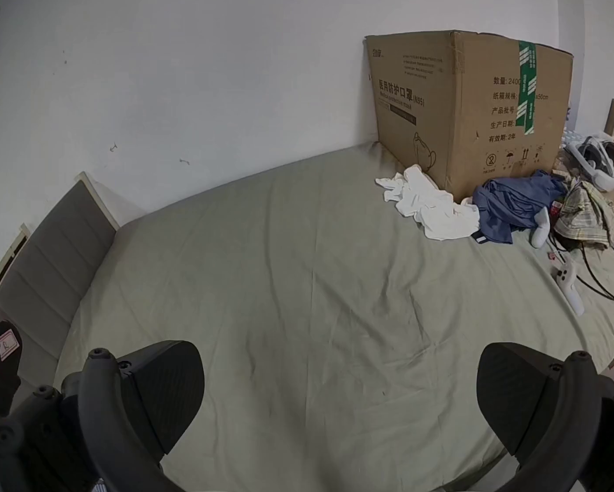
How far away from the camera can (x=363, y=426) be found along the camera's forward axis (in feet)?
1.132

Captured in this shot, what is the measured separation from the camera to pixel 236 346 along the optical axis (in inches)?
20.38

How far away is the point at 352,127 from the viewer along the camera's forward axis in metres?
1.066

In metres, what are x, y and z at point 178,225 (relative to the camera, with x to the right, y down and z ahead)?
(-0.548, -0.077, 0.974)

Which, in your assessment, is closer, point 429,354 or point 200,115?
point 429,354

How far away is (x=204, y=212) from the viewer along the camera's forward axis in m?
0.991

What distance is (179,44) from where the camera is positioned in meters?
0.708

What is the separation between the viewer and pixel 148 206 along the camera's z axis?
117.7 cm

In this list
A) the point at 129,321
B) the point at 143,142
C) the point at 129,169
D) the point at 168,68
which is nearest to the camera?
the point at 129,321

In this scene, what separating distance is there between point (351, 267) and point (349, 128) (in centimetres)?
77.1

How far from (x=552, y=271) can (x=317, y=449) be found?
0.646 metres

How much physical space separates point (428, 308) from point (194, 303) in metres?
0.587

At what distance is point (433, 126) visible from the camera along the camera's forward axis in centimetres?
58.5

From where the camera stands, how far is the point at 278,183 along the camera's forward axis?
100.1 cm

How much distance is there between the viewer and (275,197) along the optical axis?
0.921 m

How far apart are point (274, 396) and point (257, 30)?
117.4cm

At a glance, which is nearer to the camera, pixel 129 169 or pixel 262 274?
pixel 262 274

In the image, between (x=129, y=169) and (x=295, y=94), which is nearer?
(x=295, y=94)

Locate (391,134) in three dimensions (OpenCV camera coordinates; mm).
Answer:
(342, -462, 918)

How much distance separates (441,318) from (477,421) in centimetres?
21.9

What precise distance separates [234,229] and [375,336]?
22.88 inches

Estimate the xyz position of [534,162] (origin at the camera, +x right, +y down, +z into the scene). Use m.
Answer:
(0.753, -0.273, 0.560)

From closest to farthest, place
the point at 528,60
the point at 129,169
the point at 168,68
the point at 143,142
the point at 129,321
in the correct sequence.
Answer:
the point at 528,60
the point at 129,321
the point at 168,68
the point at 143,142
the point at 129,169
